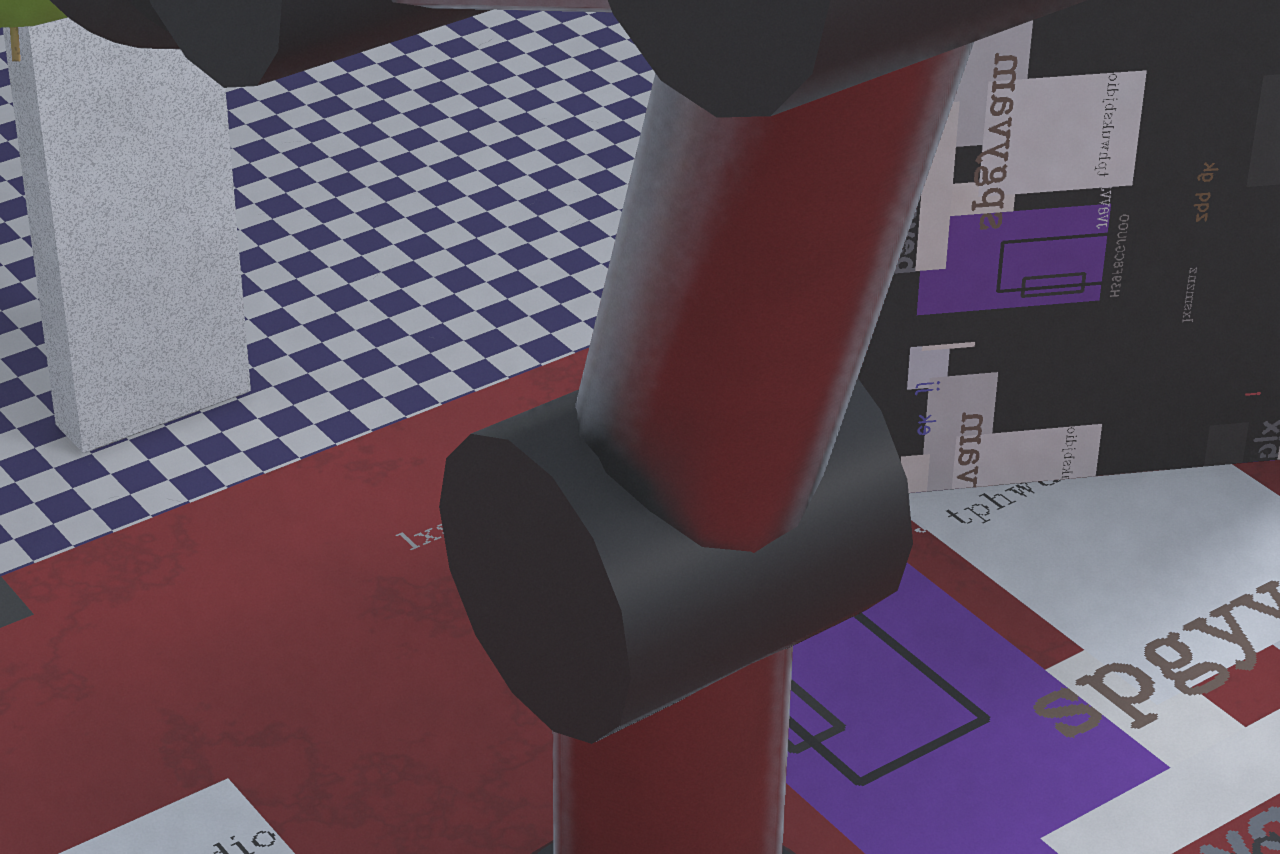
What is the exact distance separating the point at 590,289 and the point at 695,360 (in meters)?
2.08

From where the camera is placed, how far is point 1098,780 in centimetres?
82.1

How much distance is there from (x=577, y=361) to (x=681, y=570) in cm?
39.5

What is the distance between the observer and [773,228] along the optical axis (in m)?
0.54

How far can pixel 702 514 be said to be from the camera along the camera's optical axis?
600mm

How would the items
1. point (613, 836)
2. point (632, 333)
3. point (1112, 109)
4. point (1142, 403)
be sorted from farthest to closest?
point (1142, 403) > point (1112, 109) > point (613, 836) > point (632, 333)

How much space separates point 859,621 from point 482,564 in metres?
0.26

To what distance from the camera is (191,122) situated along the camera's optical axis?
231.6 cm

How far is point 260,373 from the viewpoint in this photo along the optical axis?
2.52m

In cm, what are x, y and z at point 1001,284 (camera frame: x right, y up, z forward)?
(11.3, 4.4, 89.0)

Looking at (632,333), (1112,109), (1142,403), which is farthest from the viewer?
(1142,403)

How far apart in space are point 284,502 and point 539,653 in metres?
0.31

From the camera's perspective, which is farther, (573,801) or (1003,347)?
(1003,347)

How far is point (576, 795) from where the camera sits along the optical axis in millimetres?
672

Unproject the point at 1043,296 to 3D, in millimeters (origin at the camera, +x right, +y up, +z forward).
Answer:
(127, 41, 895)

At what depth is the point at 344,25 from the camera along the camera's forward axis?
23.32 inches

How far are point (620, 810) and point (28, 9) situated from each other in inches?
12.69

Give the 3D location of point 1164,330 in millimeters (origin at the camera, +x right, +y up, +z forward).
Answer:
(168, 31, 911)

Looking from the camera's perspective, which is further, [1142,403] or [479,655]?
[1142,403]

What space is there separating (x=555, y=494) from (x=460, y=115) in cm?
233.2

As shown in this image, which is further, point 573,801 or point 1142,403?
point 1142,403

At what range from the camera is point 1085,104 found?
2.812 ft

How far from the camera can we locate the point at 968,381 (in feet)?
2.98
